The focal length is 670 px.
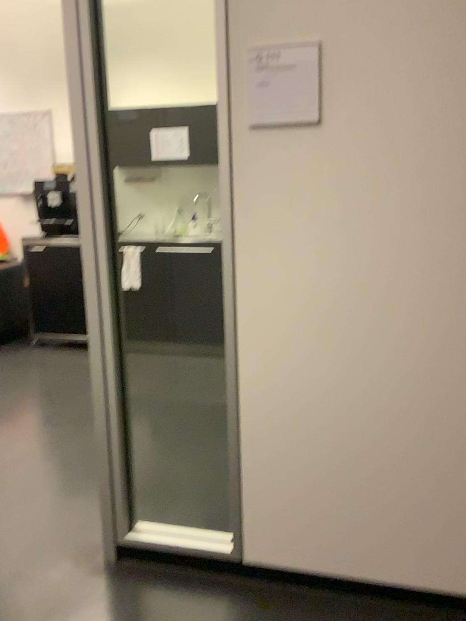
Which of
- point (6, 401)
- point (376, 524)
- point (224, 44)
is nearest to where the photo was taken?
point (224, 44)

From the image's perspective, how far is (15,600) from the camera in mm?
2230

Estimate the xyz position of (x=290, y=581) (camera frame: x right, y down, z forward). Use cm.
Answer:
(19, 90, 223)

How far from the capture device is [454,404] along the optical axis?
6.32 feet

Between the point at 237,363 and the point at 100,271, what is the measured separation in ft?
1.73

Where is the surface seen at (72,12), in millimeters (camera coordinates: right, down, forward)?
(-485, -901, 2060)

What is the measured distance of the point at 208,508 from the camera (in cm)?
280

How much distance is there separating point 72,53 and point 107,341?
35.9 inches

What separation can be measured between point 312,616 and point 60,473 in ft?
5.06

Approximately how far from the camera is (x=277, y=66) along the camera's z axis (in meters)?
1.90

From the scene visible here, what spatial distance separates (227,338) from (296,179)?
537mm

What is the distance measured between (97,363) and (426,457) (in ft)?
3.63

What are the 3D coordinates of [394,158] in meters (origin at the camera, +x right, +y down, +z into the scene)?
(0.45, -0.42, 1.85)

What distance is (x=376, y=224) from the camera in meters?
1.90

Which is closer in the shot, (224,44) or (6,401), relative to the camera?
(224,44)

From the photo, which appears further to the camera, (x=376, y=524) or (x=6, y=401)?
(x=6, y=401)

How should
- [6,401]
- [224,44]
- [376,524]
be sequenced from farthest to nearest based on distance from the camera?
1. [6,401]
2. [376,524]
3. [224,44]

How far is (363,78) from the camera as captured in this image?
72.2 inches

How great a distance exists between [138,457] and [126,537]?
88 centimetres

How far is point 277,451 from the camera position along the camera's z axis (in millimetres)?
2139

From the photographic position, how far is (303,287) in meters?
2.01

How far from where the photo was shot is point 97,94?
211cm

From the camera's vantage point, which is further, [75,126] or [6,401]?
[6,401]
